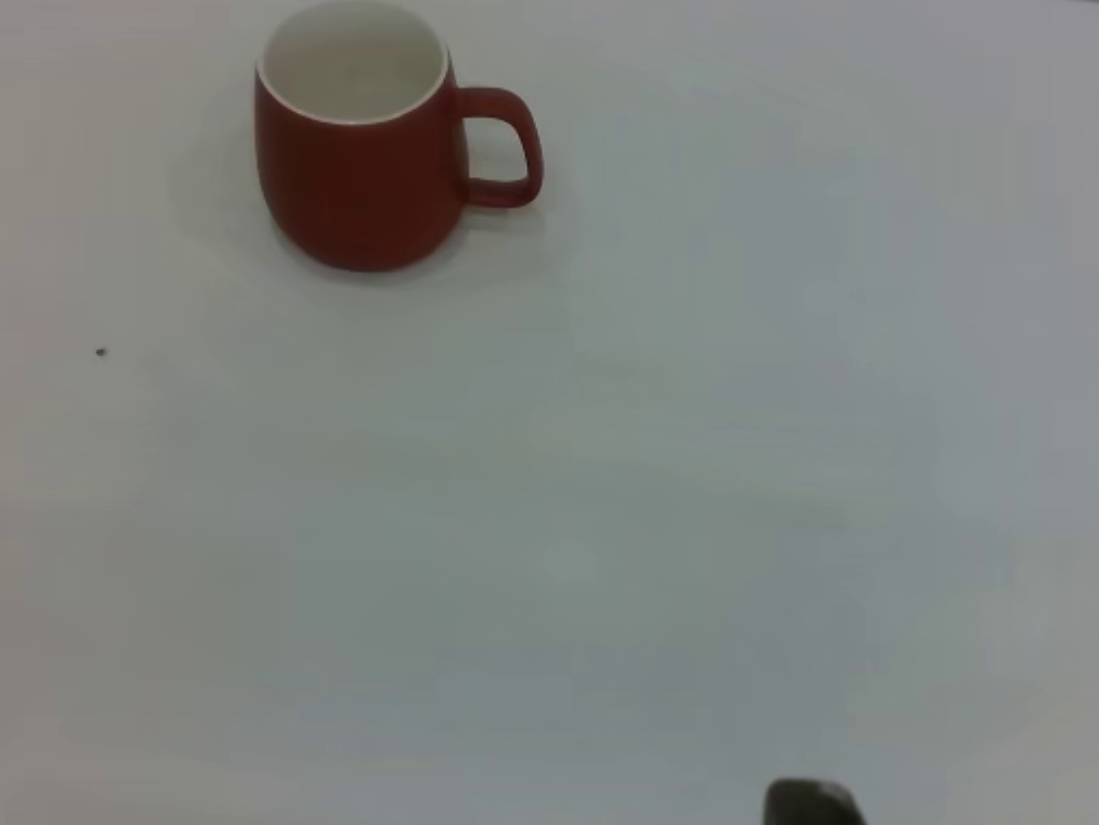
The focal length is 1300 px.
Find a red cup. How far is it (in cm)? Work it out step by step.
Position in the image: (354, 151)
Edge pixels: (261, 188), (456, 85)
Span in the image = √((456 − 261)² + (188 − 85)²) = 221 px
True span ≈ 9.2 cm
Distance = focal length × true span / span in the image = 1300 × 9.2 / 221 = 54.1 cm
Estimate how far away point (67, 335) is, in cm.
53.8
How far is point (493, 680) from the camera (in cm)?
46.6
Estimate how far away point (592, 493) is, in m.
0.507
